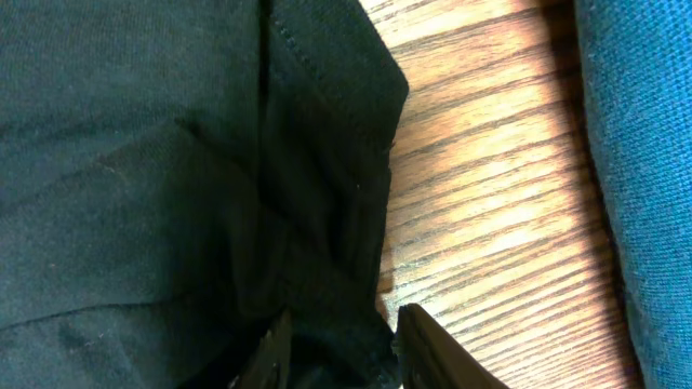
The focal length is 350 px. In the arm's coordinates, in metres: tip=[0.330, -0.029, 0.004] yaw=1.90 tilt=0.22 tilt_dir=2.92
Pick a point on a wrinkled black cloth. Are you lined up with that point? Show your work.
Wrinkled black cloth: pixel (200, 112)
Spot straight below the gripper: (341, 316)
Gap right in the image: about -0.034 m
Gap up in the image: about 0.054 m
Image right, in the arm's axes = (cos(yaw), sin(yaw)) = (cos(1.90), sin(1.90)) = (-0.323, 0.946)
Image up, in the arm's axes = (-sin(yaw), cos(yaw)) = (-0.946, -0.323)
Move = gap right * image right + gap up * image up = -0.034 * (-0.323, 0.946) + 0.054 * (-0.946, -0.323) = (-0.040, -0.050) m
Target = tip + move = (0.330, -0.029) + (-0.040, -0.050) = (0.290, -0.079) m
Distance to move = sqrt((-0.040)^2 + (-0.050)^2) = 0.064 m
Lined up (within 0.02 m)? 0.064 >= 0.02, so no
